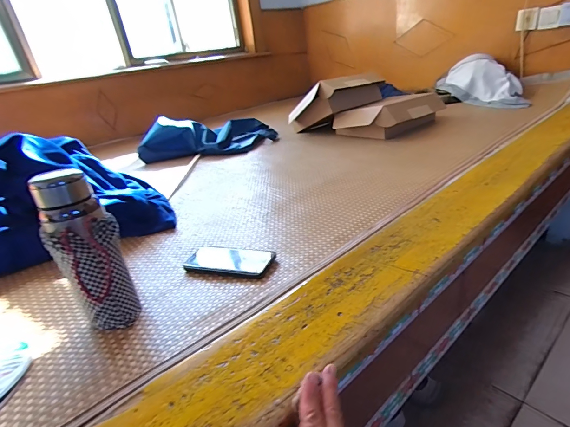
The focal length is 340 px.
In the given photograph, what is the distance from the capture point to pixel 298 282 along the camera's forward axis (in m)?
0.545

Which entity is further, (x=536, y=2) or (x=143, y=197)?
(x=536, y=2)

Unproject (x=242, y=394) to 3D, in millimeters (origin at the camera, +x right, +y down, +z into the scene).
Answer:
(-44, 189, 350)

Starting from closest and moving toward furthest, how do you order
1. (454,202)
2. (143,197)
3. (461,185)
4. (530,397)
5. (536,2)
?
(454,202) → (461,185) → (143,197) → (530,397) → (536,2)

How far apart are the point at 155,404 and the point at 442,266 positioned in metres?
0.419

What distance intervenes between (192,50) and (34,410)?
7.432 feet

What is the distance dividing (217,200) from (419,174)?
549mm

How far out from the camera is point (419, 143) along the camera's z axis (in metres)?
1.216

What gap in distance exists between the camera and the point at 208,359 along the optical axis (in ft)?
1.318

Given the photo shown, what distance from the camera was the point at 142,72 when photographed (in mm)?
2023

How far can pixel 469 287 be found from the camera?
69.5 centimetres

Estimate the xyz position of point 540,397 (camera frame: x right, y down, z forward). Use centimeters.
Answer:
(75.6, 54.6, 94.5)

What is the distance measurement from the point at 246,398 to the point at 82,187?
0.344 m

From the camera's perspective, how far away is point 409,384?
61.6 centimetres

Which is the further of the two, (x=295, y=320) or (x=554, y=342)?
(x=554, y=342)

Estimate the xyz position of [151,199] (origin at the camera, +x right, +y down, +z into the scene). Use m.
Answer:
(-0.333, -0.034, 0.879)

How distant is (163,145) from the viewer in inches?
54.78

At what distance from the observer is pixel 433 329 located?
62.8cm

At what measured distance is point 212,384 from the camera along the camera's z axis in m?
0.368

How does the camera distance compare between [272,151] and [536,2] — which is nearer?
[272,151]

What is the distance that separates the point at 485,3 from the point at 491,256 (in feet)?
5.288

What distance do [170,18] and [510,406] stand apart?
248.0 centimetres

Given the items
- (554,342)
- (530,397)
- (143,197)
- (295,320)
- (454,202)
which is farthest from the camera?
(554,342)
